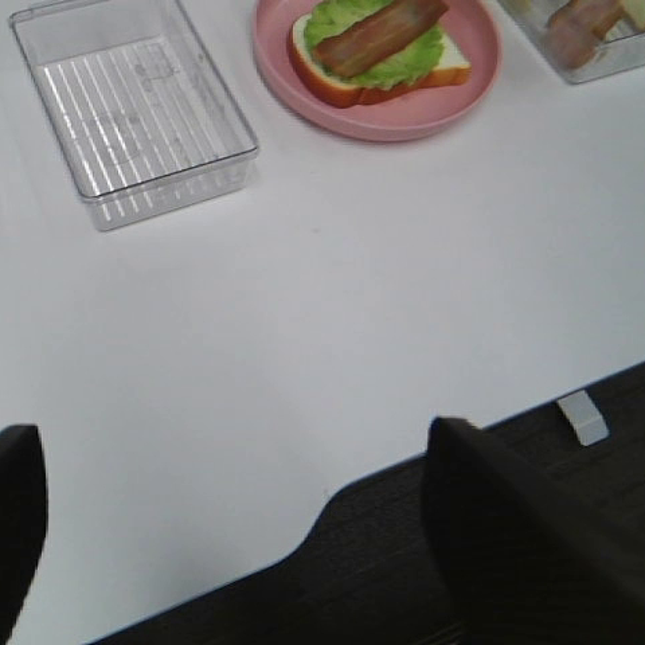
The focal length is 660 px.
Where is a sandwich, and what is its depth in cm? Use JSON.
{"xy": [359, 53], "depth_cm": 53.7}
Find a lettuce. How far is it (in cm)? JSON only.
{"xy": [418, 53], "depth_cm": 54.8}
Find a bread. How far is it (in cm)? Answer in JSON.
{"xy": [337, 93], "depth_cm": 53.7}
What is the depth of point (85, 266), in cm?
47.1
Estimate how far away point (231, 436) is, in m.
0.42
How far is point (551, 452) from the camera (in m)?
1.16
